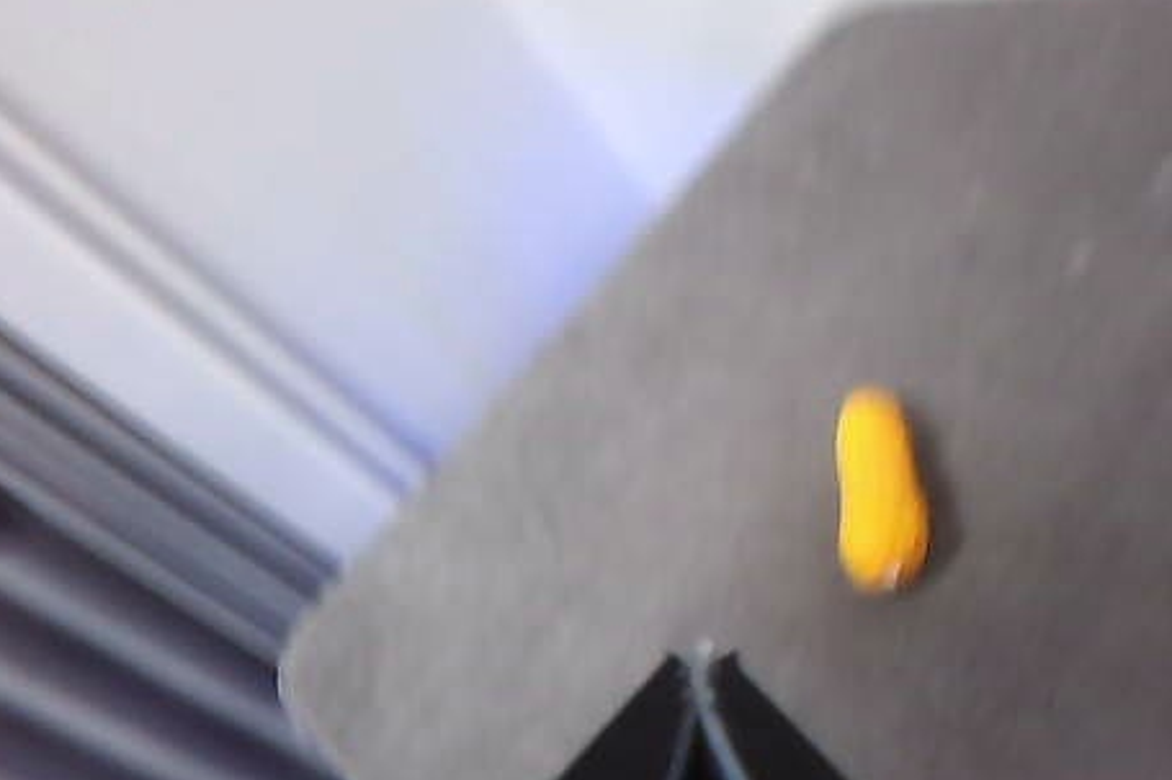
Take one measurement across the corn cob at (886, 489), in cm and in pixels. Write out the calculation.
Real size ≈ 4.5 cm
Edge pixels: (838, 491), (923, 488)
Size in pixels = √((923 - 838)² + (491 - 488)²) = 85 px
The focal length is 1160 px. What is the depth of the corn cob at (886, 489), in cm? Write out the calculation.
Distance = focal length · real size / size in pixels = 1160 · 4.5 / 85 = 61.4 cm
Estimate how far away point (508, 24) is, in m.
1.450
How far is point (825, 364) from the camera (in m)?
0.742
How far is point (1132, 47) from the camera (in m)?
0.768
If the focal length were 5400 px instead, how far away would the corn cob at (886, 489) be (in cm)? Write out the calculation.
Distance = focal length · real size / size in pixels = 5400 · 4.5 / 85 = 285.9 cm
